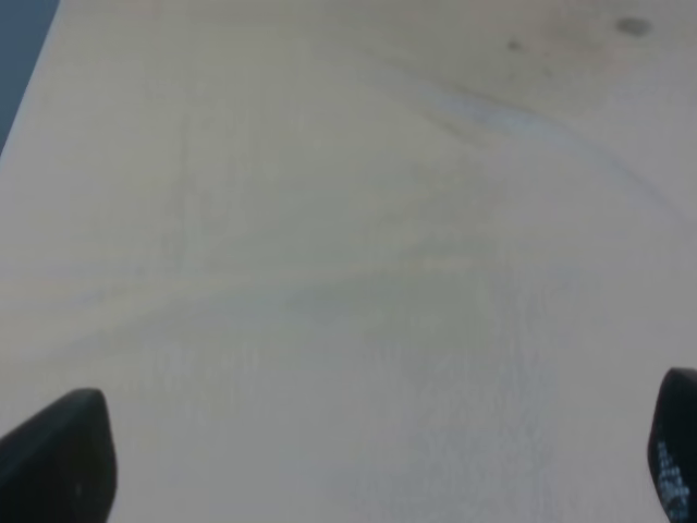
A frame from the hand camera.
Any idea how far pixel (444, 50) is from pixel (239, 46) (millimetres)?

156

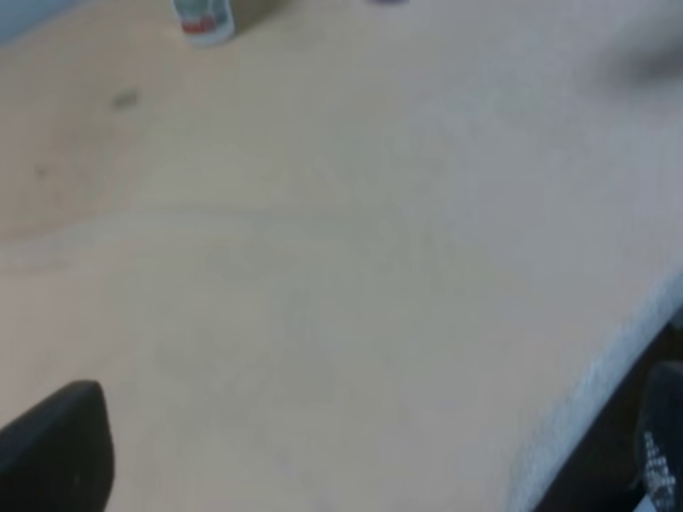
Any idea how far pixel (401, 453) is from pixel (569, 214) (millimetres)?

209

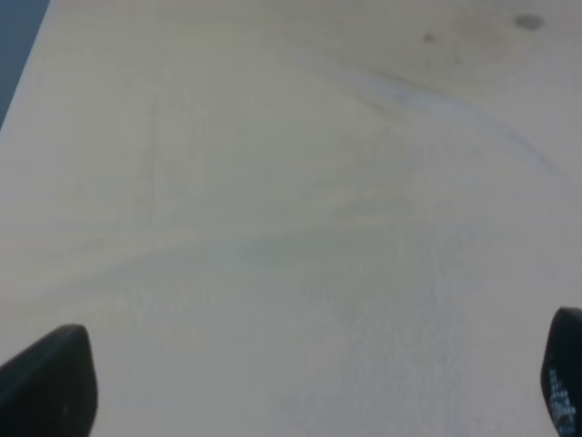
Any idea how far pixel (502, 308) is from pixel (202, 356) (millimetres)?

196

